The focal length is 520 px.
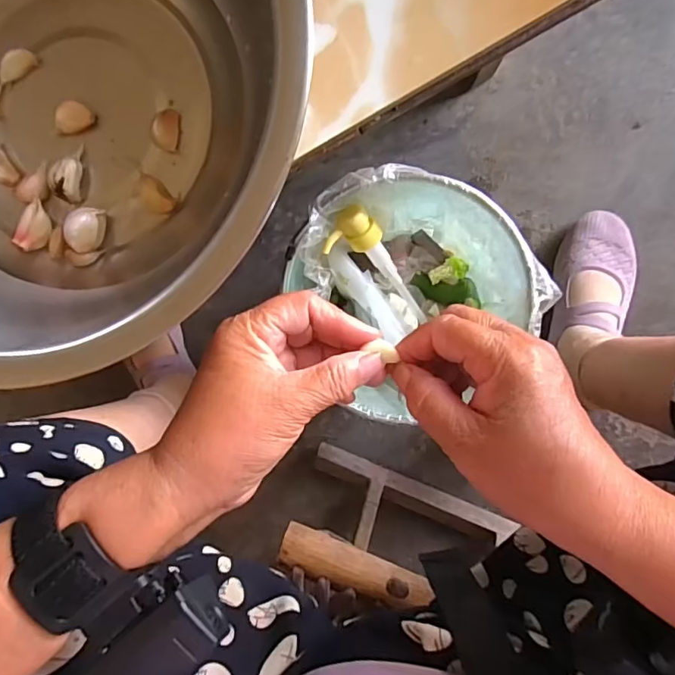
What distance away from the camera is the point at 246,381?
23.8 centimetres

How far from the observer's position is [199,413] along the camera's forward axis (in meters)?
0.233

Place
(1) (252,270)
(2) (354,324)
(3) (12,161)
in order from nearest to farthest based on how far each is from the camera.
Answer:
(2) (354,324) < (3) (12,161) < (1) (252,270)

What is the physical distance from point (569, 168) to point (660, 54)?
0.170 metres

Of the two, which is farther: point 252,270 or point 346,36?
point 252,270

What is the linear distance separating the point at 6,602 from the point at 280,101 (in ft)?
0.765

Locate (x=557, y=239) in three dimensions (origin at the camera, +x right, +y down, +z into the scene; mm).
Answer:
(267, -123, 649)

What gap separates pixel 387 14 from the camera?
0.923ft

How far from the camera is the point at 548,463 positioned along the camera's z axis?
0.729 feet

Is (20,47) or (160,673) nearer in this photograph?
(20,47)

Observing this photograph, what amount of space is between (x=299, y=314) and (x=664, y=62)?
25.05 inches

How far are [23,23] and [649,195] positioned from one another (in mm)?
656

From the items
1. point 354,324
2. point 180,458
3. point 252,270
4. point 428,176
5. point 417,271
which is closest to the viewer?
point 180,458

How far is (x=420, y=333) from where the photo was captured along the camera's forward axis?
0.853 ft

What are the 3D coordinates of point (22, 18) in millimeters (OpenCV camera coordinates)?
(-185, -187, 283)

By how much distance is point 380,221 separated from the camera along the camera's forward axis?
0.480 metres

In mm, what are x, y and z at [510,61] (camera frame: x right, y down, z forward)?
(213, -342, 634)

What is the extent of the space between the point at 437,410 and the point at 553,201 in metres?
0.504

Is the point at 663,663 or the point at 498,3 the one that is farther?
the point at 498,3

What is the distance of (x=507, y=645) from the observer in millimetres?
317

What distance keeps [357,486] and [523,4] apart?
0.553 metres

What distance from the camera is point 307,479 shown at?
699mm

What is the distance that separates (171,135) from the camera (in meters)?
0.286
